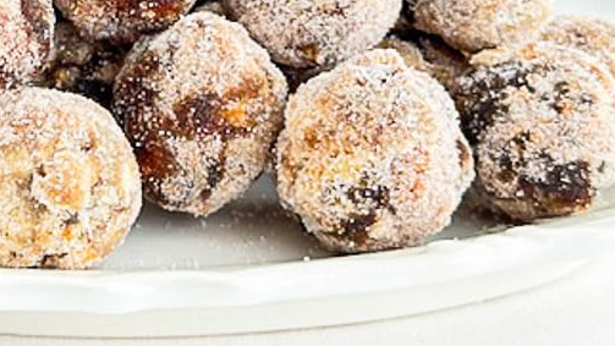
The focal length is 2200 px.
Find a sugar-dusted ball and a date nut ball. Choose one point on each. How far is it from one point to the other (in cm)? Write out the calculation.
Sugar-dusted ball: pixel (199, 113), depth ~ 35.3 cm
Date nut ball: pixel (372, 155), depth ~ 33.9 cm
Difference across the image ~ 2.7 cm
Depth difference = 35.3 - 33.9 = 1.4 cm
Distance = sqrt(difference across the image**2 + depth difference**2) = sqrt(2.7**2 + 1.4**2) = 3.0 cm
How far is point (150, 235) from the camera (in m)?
0.360
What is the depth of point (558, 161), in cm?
35.1
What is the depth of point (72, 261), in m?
0.334
